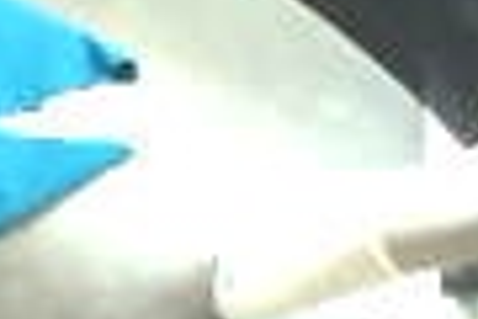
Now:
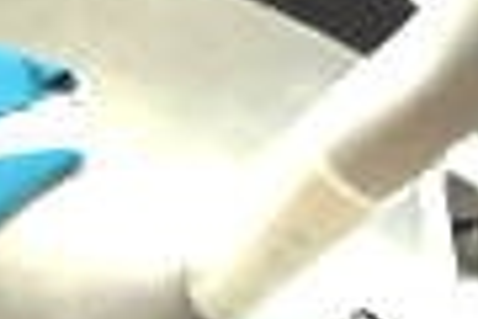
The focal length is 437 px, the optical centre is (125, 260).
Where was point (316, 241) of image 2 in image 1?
[343, 285]
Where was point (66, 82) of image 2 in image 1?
[128, 72]
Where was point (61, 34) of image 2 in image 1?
[117, 8]
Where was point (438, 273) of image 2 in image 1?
[423, 301]
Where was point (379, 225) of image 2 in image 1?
hidden
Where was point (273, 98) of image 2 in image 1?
[310, 112]
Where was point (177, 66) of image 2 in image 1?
[228, 65]
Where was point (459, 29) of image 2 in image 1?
out of view
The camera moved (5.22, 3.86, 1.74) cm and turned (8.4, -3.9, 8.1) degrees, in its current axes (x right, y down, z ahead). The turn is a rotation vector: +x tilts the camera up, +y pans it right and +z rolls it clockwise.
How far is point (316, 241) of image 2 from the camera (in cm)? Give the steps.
In image 1: (343, 285)
Lens distortion: too large to triangulate
Depth by eye ≈ 18.9 cm
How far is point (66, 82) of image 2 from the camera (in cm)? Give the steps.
In image 1: (128, 72)
Lens distortion: too large to triangulate
Depth by eye ≈ 32.7 cm
